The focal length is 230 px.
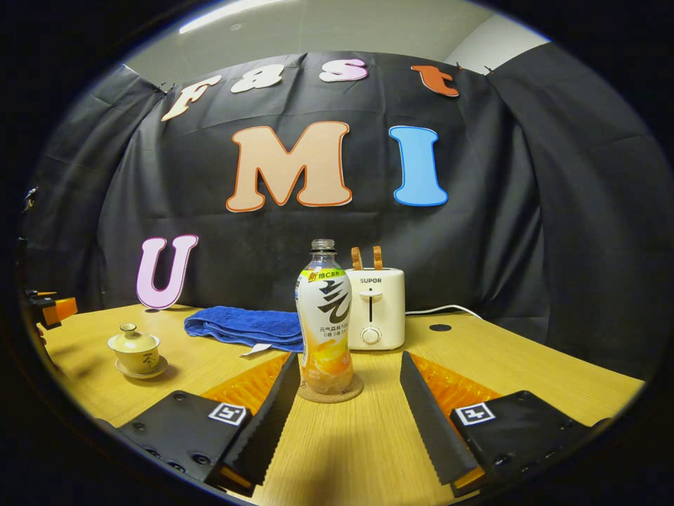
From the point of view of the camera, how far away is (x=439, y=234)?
0.67 m

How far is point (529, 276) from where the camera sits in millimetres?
567

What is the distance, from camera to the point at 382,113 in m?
0.71

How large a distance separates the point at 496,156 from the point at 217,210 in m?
1.11

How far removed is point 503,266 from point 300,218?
671mm

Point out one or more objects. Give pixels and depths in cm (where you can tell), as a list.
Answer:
- white toaster (376, 307): 36.0 cm
- folded blue towel (241, 326): 42.2 cm
- uncapped water bottle (325, 320)
- round cork coaster (331, 398): 21.6 cm
- teacup (135, 349)

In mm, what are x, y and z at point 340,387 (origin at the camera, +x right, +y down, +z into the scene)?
(1, 183, 225)

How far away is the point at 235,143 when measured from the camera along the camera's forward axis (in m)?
0.69

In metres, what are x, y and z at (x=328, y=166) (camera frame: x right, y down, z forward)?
(-0.030, -0.324, 0.691)

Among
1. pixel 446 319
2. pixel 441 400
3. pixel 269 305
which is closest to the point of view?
pixel 441 400

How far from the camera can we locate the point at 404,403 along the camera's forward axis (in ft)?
0.64

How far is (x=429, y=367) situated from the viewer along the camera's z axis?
0.12m

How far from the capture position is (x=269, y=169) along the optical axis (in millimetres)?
686

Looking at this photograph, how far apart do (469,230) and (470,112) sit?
70.7 centimetres

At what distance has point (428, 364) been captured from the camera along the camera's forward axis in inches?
4.73

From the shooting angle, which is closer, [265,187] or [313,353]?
[313,353]

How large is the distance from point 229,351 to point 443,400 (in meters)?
0.39

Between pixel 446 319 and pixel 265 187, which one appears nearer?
pixel 446 319
